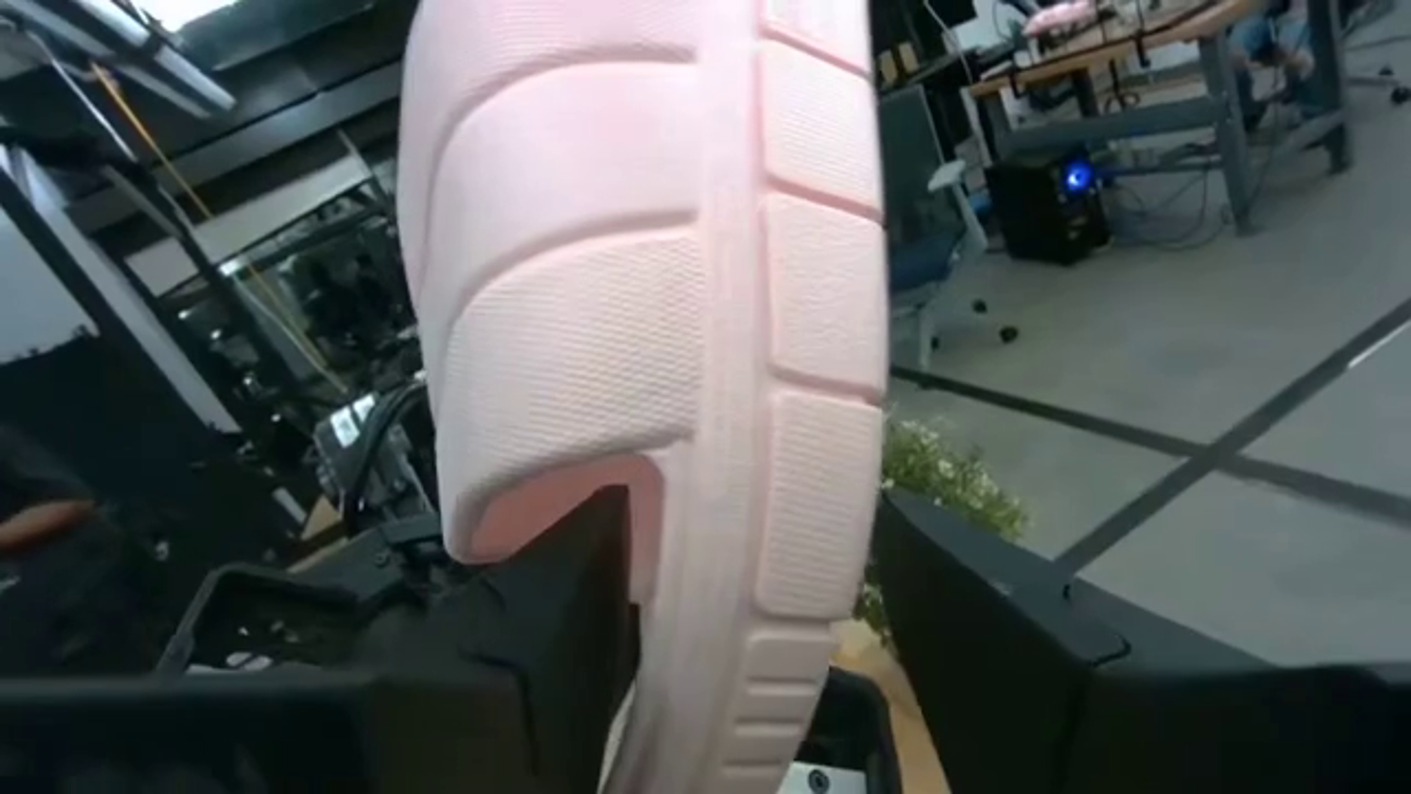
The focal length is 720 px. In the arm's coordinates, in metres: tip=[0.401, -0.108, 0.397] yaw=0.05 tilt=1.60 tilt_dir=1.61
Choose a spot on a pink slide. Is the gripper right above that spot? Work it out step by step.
Pink slide: pixel (640, 188)
Spot straight below the gripper: (772, 516)
Gap right in the picture ≈ 0.004 m
Gap up in the picture ≈ -0.006 m, after correcting for the viewing angle (in raw pixels, the point is above the landing spot)
Picture right, in the arm's axes = (cos(yaw), sin(yaw)) = (cos(0.05), sin(0.05)) = (0.999, 0.050)
Picture up, in the arm's axes = (-sin(yaw), cos(yaw)) = (-0.050, 0.999)
Move = gap right × picture right + gap up × picture up = 0.004 × (0.999, 0.050) + (-0.006) × (-0.050, 0.999) = (0.004, -0.006) m
Target = tip + move = (0.401, -0.108) + (0.004, -0.006) = (0.405, -0.114) m
Length of the move = √(0.004² + (-0.006)²) = 0.007 m
Lined up (within 0.02 m)? 0.007 < 0.02, so yes
